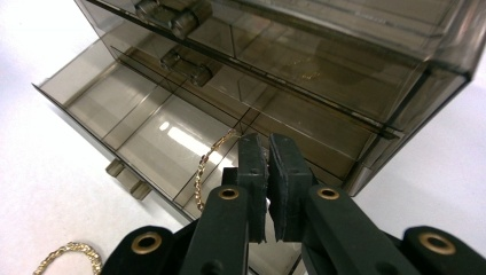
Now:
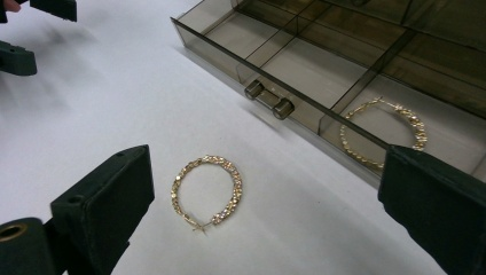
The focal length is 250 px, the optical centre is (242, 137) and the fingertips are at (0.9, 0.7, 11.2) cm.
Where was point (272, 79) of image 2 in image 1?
[126, 164]
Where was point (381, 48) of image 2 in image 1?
[234, 117]
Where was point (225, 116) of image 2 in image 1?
[95, 191]
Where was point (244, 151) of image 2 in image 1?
[110, 232]
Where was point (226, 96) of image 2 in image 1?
[99, 167]
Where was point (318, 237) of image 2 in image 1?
out of view
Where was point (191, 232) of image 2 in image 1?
out of view
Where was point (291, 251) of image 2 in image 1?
out of view
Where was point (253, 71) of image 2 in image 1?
[109, 152]
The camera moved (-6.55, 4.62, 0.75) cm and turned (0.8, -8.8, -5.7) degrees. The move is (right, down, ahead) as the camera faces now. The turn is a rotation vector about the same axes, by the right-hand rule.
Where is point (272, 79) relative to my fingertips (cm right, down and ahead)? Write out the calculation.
Same point in image 1: (126, 164)
Lens distortion: small
Without the rotation = (126, 164) rotated by (-0.8, 8.8, 5.7) degrees = (168, 157)
Shift in x = 168 − 272 = -104 px
Pixels from centre = 168 − 242 = -74 px
Depth = (focal length × move right − pixels from centre × move ahead) / shift = (250 × (-6.55) − (-74) × 0.75) / (-104) = (-1637.5 − (-55.5)) / (-104) = -1582 / (-104) = 15.2 cm
Right of the camera = (x − centre x) × depth / focal length = (272 − 242) × 15.2 / 250 = 1.8 cm
Down from the camera = (y − centre y) × depth / focal length = (79 − 137) × 15.2 / 250 = -3.5 cm
From the fingertips = (right, down, depth) − fingertips = (1.8, -3.5, 15.2) − (0.9, 0.7, 11.2) = (0.9, -4.2, 4.0) cm
Between the fingers? no
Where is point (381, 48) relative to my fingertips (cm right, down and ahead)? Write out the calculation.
Same point in image 1: (234, 117)
Lens distortion: small
Without the rotation = (234, 117) rotated by (-0.8, 8.8, 5.7) degrees = (274, 122)
Shift in x = 274 − 381 = -107 px
Pixels from centre = 274 − 242 = 32 px
Depth = (focal length × move right − pixels from centre × move ahead) / shift = (250 × (-6.55) − 32 × 0.75) / (-107) = (-1637.5 − 24) / (-107) = -1661.5 / (-107) = 15.5 cm
Right of the camera = (x − centre x) × depth / focal length = (381 − 242) × 15.5 / 250 = 8.6 cm
Down from the camera = (y − centre y) × depth / focal length = (48 − 137) × 15.5 / 250 = -5.5 cm
From the fingertips = (right, down, depth) − fingertips = (8.6, -5.5, 15.5) − (0.9, 0.7, 11.2) = (7.7, -6.2, 4.3) cm
Between the fingers? no
